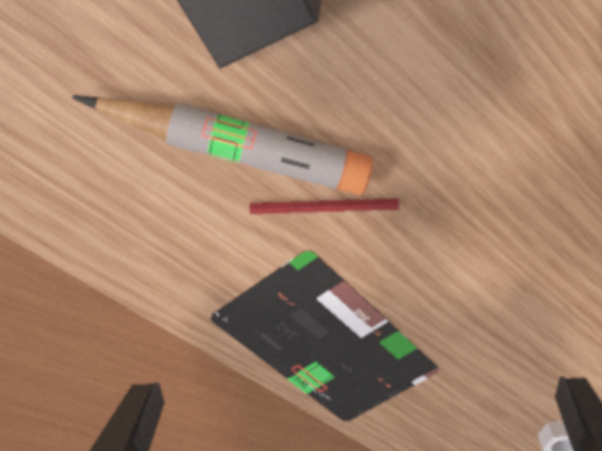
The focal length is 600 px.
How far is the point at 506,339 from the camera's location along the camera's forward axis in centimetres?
24.5

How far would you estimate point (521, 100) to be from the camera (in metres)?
0.185

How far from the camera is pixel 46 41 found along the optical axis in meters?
0.187

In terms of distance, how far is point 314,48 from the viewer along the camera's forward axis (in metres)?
0.181

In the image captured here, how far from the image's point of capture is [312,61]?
7.23 inches

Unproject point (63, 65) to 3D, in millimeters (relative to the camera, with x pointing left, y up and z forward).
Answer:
(71, 49, 190)

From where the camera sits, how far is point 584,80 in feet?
0.590

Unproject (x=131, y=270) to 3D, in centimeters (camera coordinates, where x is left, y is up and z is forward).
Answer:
(6.3, -1.7, 23.5)

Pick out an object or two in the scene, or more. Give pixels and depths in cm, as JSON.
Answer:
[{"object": "card", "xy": [324, 338], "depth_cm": 24.9}, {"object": "nut", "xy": [555, 441], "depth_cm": 26.8}, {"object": "marker", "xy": [241, 143], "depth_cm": 18.7}]

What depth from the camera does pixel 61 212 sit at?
222 millimetres

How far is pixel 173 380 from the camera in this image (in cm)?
27.3
